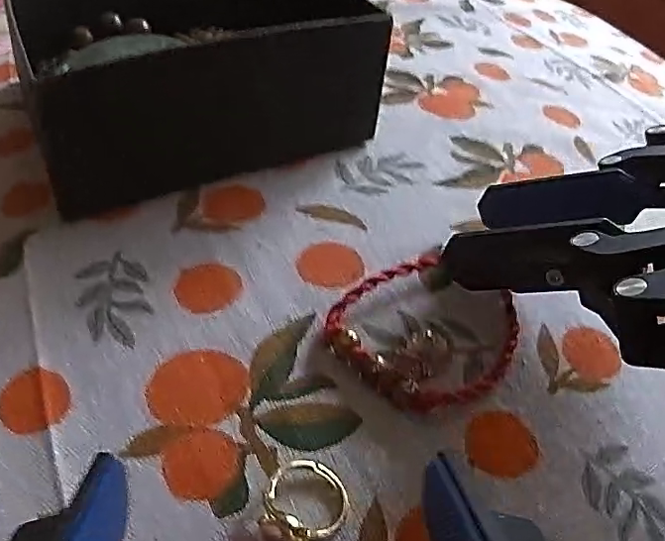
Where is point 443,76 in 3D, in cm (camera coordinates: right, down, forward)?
(5.8, -10.0, 30.2)

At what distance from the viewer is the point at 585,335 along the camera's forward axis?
0.185 m

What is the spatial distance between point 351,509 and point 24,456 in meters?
0.083

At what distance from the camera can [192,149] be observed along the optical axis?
0.202 metres

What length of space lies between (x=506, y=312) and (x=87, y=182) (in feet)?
0.464

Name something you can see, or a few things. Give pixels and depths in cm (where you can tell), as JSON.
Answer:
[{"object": "black box", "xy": [200, 102], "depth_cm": 19.1}, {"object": "gold ring", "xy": [304, 508]}, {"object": "red cord bracelet", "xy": [423, 345]}]

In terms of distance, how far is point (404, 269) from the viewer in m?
0.194

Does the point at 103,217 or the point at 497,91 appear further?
the point at 497,91

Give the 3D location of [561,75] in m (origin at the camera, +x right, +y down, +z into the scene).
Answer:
(0.135, -0.114, 0.327)

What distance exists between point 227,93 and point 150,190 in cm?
4.3

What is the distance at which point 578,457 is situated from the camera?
153 mm

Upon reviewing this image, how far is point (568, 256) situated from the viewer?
6.00 inches

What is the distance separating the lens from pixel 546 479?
147 millimetres

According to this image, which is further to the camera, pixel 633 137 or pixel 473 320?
pixel 633 137

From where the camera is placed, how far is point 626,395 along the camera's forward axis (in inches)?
6.68

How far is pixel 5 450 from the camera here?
13.4cm

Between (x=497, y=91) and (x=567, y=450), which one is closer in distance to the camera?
(x=567, y=450)

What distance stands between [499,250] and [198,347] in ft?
0.291
